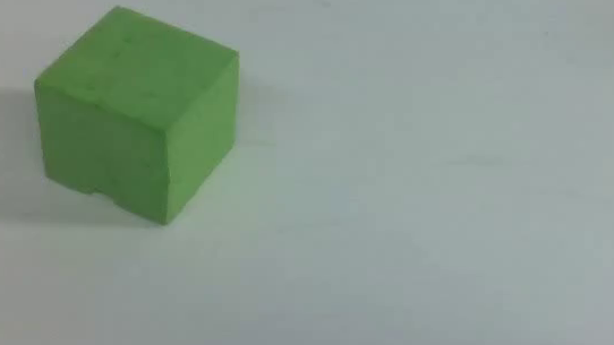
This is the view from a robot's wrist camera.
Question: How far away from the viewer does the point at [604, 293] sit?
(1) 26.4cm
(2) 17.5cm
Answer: 1

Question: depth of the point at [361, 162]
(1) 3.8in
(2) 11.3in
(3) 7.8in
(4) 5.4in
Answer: 2

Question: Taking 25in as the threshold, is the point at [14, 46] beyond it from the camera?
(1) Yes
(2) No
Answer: 2

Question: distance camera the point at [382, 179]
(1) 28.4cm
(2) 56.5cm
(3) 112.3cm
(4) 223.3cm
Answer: 1

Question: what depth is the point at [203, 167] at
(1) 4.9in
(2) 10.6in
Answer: 2

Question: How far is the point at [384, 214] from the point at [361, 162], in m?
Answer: 0.020m

